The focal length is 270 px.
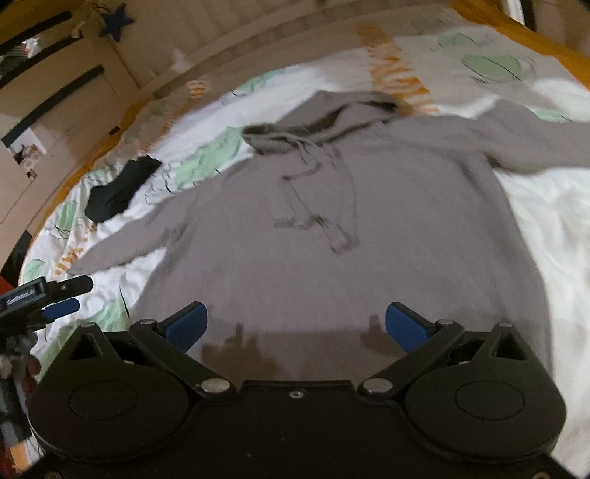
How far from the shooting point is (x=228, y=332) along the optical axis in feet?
0.783

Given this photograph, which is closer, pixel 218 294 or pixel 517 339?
pixel 517 339

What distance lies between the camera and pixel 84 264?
507 millimetres

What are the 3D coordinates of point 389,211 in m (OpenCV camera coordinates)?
(0.086, -0.030, 0.251)

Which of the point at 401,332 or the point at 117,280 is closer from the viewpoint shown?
the point at 401,332

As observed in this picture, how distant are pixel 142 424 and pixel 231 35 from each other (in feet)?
4.663

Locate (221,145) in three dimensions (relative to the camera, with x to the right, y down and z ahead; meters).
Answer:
(-0.187, -0.236, 0.621)

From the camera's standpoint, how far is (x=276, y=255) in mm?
277

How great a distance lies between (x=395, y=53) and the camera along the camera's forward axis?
0.571 m

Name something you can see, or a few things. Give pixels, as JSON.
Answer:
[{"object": "white bed cover", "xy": [545, 228]}, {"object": "dark blue star", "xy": [116, 22]}]

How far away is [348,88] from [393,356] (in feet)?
1.818

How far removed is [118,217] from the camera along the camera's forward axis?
597 mm

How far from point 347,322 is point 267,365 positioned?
0.237 feet

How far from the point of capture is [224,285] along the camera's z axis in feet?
0.923

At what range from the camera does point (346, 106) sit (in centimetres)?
38.6

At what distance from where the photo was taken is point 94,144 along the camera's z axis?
3.407ft

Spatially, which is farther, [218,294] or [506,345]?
[218,294]

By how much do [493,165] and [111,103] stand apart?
65.52 inches
